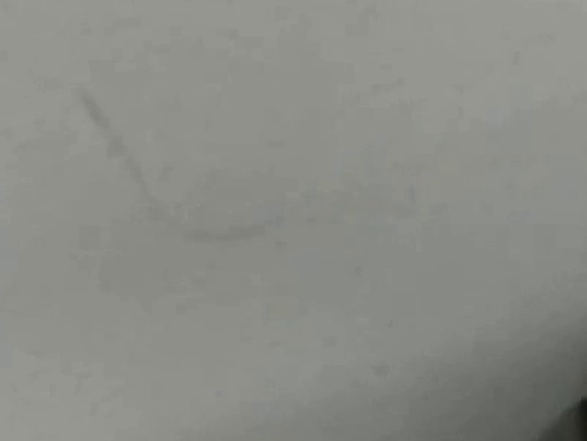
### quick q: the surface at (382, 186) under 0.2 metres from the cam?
Yes.

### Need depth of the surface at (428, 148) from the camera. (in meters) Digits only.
0.143

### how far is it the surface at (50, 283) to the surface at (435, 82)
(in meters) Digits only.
0.053

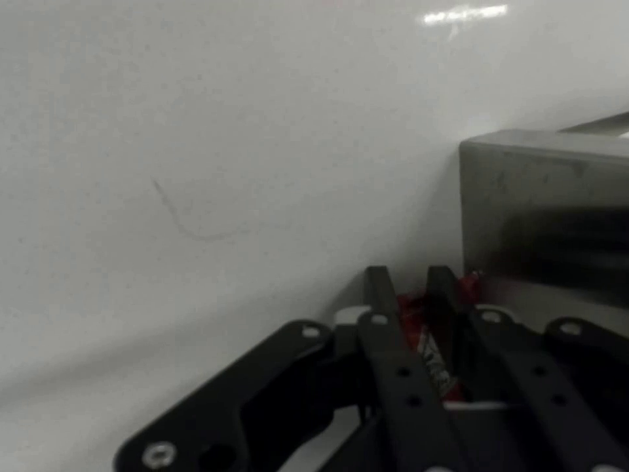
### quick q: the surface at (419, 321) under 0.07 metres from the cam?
No.

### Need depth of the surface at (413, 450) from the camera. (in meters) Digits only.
0.074

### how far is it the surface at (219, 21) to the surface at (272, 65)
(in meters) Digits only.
0.017

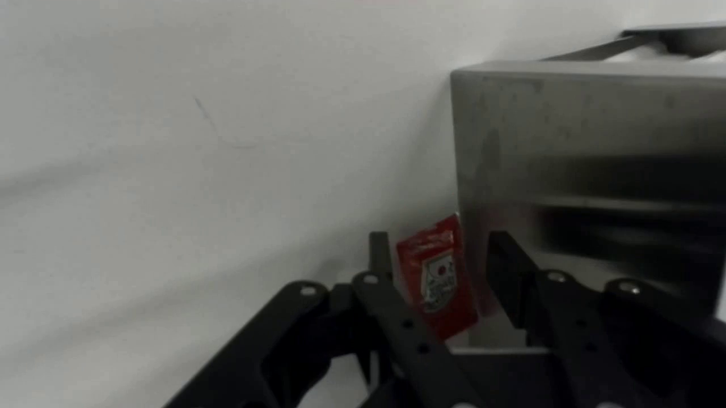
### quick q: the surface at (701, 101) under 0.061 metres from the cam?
No.

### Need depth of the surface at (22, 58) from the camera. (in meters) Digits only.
0.114

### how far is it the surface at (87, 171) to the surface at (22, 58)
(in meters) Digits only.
0.034

